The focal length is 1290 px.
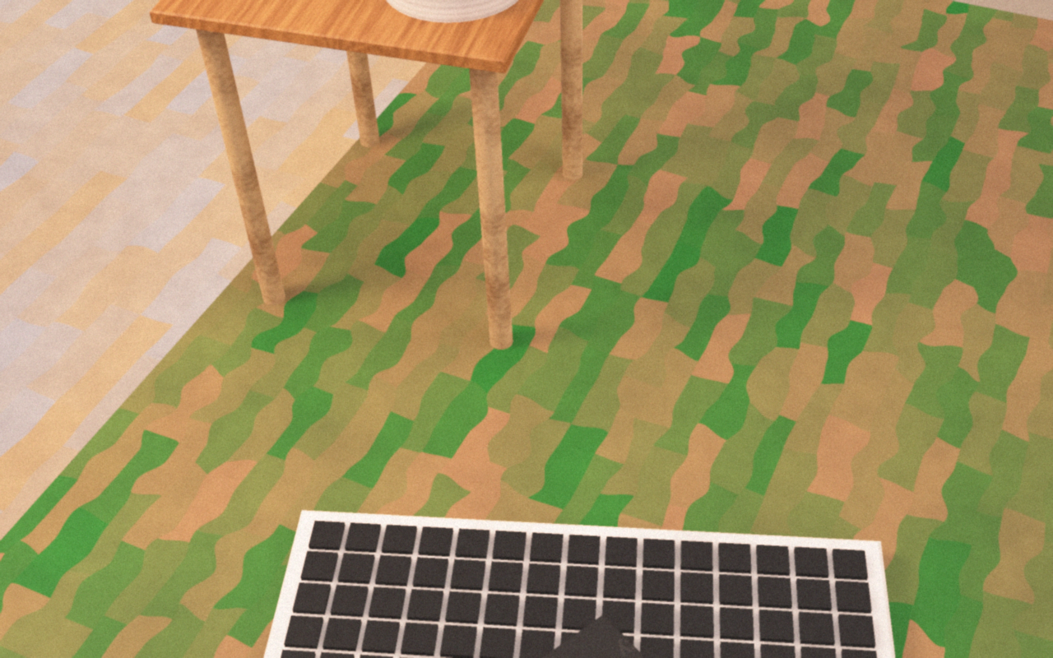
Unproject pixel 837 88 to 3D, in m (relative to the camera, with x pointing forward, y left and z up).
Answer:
(0.951, -0.230, 0.178)

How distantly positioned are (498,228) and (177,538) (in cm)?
24.0

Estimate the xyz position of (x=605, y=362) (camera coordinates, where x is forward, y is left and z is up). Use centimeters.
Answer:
(76.5, -4.7, -2.0)

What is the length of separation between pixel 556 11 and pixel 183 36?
1.625 m

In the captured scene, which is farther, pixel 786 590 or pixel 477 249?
pixel 477 249

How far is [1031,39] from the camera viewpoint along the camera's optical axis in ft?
3.238

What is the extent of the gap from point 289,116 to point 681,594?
1.798 meters

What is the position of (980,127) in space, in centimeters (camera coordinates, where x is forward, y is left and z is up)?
(91.2, -32.2, 14.3)

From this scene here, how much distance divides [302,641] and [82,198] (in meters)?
1.687

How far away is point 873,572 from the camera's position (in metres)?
0.640

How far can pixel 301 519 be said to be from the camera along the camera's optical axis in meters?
0.676

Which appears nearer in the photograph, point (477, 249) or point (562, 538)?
point (562, 538)

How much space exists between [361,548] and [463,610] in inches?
2.58

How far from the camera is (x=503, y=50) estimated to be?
0.613 m

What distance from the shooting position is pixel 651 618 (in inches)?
24.53

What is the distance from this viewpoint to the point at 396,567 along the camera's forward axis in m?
0.648

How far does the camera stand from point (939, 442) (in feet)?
2.344

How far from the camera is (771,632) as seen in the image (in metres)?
0.616

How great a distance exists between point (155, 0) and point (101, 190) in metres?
0.597

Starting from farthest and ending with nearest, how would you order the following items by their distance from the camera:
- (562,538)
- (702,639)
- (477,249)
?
1. (477,249)
2. (562,538)
3. (702,639)

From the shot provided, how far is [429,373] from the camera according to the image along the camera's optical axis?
0.764 m

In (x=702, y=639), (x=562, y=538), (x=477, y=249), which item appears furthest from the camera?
(x=477, y=249)

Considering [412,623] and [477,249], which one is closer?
[412,623]
